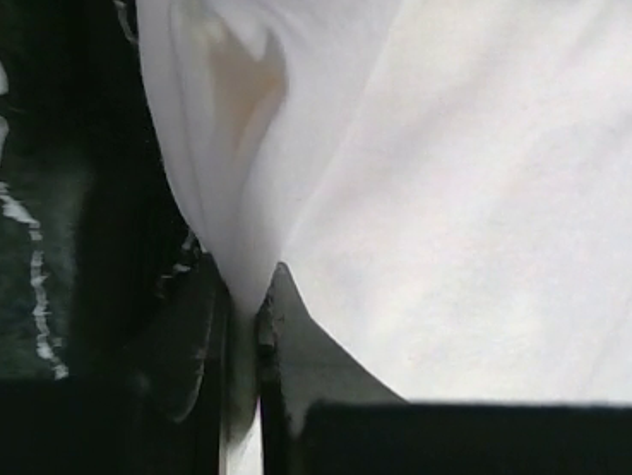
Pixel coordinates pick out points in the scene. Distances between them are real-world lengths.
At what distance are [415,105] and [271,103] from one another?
0.051 meters

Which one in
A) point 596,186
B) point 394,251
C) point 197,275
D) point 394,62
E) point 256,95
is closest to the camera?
point 197,275

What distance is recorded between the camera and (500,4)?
7.02 inches

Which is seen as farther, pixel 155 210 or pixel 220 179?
pixel 155 210

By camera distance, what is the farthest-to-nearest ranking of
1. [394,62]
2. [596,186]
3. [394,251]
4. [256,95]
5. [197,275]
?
[596,186], [394,251], [394,62], [256,95], [197,275]

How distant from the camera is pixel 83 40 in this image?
0.155m

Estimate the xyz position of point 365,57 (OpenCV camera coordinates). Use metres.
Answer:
(0.012, -0.046, 0.168)

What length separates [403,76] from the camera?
6.99 inches

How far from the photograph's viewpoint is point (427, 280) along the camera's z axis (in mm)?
212

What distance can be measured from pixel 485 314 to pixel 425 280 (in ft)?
0.102

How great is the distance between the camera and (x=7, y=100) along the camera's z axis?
0.154m

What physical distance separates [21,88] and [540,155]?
15.0 cm

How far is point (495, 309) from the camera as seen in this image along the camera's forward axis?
0.231 metres

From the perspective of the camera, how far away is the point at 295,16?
15.0 centimetres

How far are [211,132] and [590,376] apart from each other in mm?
196

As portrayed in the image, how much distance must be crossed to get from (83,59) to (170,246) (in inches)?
2.32

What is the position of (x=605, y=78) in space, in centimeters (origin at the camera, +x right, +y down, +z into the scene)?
(8.6, -4.8, 20.3)

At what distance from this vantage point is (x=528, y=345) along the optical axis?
0.246m

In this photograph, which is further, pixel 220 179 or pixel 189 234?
pixel 189 234

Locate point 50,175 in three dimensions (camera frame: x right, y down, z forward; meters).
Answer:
(-0.069, -0.016, 0.167)

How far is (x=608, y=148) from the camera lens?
21.8 centimetres

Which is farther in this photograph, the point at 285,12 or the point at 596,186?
the point at 596,186

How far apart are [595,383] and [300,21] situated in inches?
7.80
